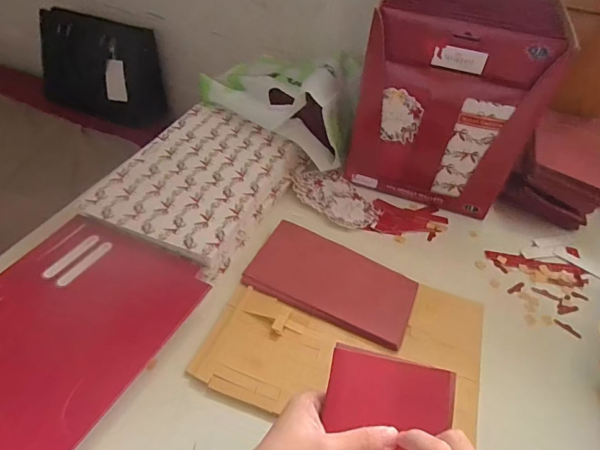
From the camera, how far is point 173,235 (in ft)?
1.471

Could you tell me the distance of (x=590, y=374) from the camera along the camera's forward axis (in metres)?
0.417

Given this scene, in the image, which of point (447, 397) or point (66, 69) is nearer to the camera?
point (447, 397)

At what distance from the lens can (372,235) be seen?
0.520 metres

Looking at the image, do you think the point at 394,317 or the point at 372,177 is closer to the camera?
the point at 394,317

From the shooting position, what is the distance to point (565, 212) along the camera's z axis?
54.0 centimetres

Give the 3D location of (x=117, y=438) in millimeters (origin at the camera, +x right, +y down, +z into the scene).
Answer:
(-153, 179, 356)

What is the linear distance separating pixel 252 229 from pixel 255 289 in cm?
9.1

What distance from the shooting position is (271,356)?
40.4 centimetres

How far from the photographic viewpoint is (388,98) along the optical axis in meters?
0.488

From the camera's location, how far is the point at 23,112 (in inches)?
30.97

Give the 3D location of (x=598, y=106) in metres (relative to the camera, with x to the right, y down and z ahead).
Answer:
(0.467, -0.186, 0.637)

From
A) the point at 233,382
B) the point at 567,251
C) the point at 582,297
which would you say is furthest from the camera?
the point at 567,251

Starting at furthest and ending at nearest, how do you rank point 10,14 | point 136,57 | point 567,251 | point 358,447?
point 10,14 → point 136,57 → point 567,251 → point 358,447

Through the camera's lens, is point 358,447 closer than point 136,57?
Yes

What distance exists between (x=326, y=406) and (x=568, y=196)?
433 mm

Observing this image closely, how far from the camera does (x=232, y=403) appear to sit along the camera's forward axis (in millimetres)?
381

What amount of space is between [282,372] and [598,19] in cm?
66.4

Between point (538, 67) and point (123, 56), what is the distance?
77.6cm

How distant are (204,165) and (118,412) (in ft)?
0.962

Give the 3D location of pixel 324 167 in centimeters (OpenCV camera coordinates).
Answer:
(3.3, -7.7, 54.9)

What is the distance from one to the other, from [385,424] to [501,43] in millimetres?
386

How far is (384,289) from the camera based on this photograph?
0.462 metres
